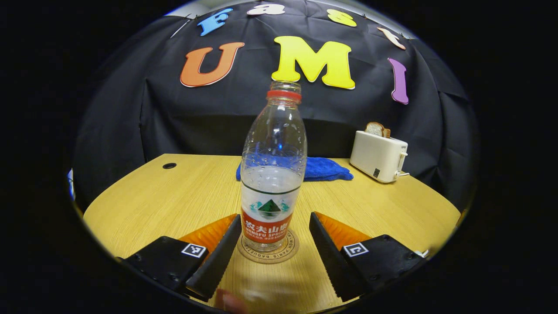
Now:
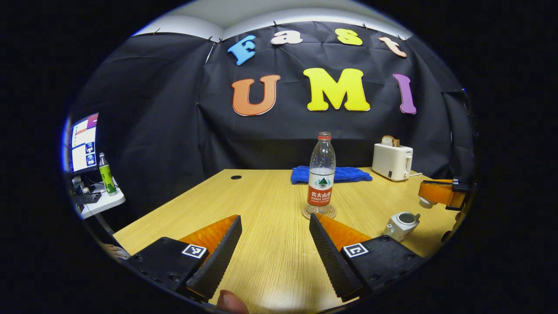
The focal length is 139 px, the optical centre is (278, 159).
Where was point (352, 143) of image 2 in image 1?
[326, 126]
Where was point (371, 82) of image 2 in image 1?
[360, 60]
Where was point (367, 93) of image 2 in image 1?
[353, 70]
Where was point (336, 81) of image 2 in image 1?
[315, 51]
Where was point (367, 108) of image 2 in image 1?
[351, 86]
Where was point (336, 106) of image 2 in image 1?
[311, 79]
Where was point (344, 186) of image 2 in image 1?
[312, 187]
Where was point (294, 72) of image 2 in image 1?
[264, 40]
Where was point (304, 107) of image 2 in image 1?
[267, 76]
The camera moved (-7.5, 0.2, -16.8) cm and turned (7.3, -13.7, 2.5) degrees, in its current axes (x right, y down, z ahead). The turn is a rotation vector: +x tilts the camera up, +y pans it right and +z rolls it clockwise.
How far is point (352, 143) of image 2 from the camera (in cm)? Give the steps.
Same point in image 1: (326, 126)
Lens distortion: too large to triangulate
Estimated depth ≈ 62.5 cm
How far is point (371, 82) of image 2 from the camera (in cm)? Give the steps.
Same point in image 1: (360, 60)
Lens distortion: too large to triangulate
Estimated depth ≈ 52.7 cm
